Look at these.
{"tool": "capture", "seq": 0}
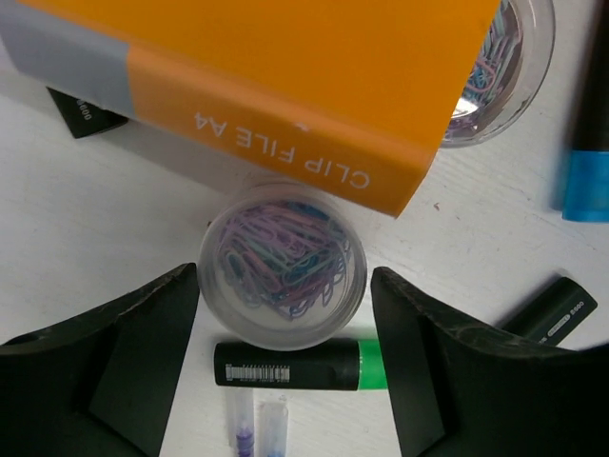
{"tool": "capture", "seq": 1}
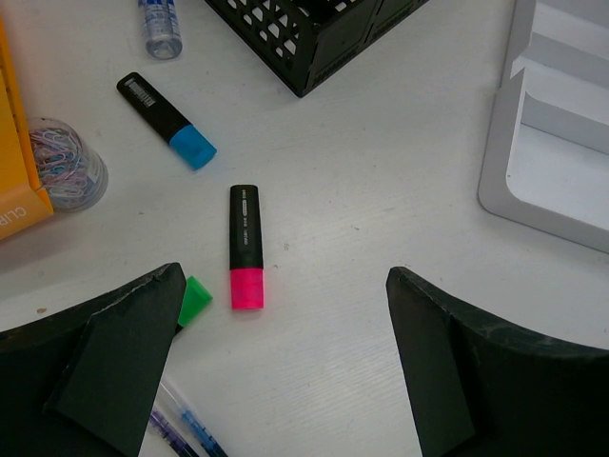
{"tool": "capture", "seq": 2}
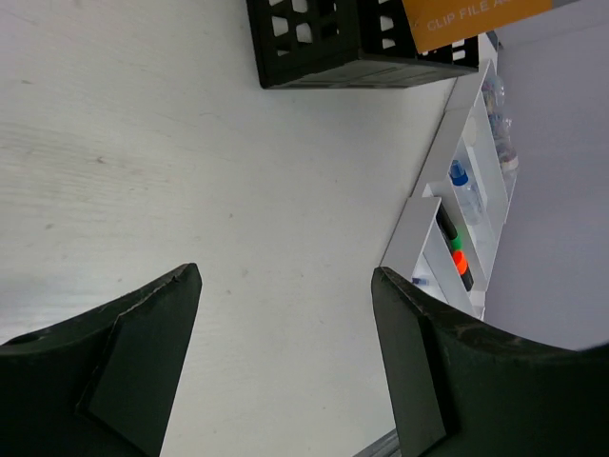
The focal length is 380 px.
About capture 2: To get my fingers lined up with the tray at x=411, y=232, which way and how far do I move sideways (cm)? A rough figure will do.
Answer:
right 14 centimeters
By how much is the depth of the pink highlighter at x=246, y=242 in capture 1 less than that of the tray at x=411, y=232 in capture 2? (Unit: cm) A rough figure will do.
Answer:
13 centimeters
